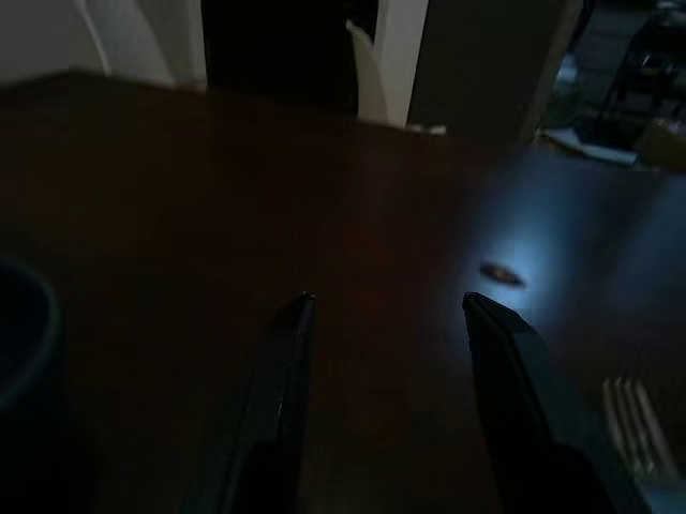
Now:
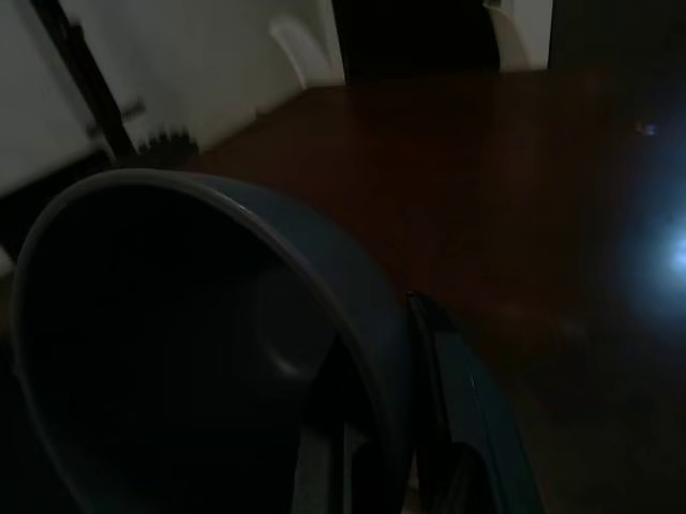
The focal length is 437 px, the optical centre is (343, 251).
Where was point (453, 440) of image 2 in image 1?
on the gripper
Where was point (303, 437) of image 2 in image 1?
on the gripper
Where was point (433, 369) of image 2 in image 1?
on the gripper
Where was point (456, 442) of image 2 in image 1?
on the gripper
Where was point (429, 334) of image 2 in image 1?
on the gripper
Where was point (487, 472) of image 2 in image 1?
on the gripper
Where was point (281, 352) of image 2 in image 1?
out of view
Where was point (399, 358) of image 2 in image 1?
on the gripper
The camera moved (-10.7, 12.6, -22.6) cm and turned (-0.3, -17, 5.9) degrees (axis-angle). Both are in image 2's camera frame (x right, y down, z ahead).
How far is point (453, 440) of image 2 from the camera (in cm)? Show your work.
In image 1: it moves with the camera, so can't triangulate
Estimated depth: about 6.4 cm
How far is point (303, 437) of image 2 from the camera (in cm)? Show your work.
In image 1: it moves with the camera, so can't triangulate
Estimated depth: about 6.7 cm
